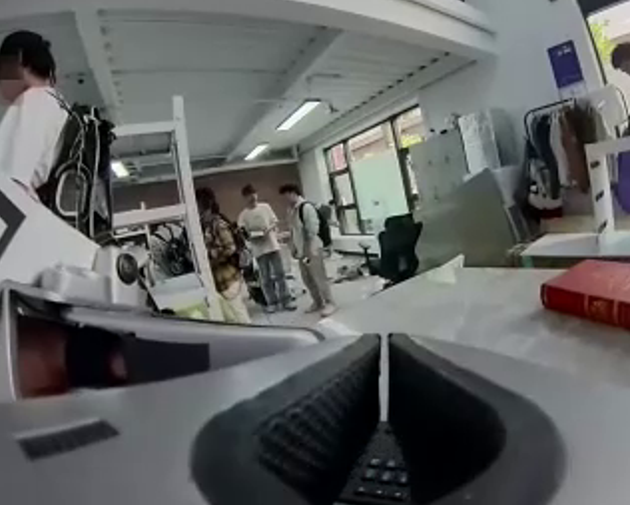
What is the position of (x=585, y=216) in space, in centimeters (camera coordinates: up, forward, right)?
(22.9, 215.4, 254.8)

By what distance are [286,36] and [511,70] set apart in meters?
2.54

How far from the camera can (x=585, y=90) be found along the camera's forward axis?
1.90 m

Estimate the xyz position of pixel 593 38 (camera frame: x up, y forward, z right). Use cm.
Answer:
(207.8, 171.4, 276.7)

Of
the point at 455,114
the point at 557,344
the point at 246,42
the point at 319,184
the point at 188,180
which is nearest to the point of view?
the point at 557,344

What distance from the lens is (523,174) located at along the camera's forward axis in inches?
104.32

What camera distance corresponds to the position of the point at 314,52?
2622 millimetres

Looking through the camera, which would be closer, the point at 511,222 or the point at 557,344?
the point at 557,344

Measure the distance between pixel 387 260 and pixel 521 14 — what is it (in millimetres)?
3217

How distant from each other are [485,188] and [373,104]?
2.70m

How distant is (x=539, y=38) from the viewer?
2.08 metres

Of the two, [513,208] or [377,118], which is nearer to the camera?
[513,208]

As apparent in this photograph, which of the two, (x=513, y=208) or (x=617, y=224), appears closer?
(x=617, y=224)

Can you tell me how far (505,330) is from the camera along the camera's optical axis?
0.52m

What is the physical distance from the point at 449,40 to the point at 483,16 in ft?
2.50

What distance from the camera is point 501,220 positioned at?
103.71 inches

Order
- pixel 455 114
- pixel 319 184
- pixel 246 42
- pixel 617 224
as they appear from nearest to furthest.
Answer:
pixel 617 224 → pixel 246 42 → pixel 455 114 → pixel 319 184

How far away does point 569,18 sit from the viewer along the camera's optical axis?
173.0 centimetres

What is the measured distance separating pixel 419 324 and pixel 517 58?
11.371 feet

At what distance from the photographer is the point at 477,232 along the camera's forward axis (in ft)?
9.55

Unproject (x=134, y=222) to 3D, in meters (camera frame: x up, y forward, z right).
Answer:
(0.118, 1.460, -0.904)

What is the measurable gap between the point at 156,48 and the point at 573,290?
332.7 centimetres

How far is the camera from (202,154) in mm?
5312
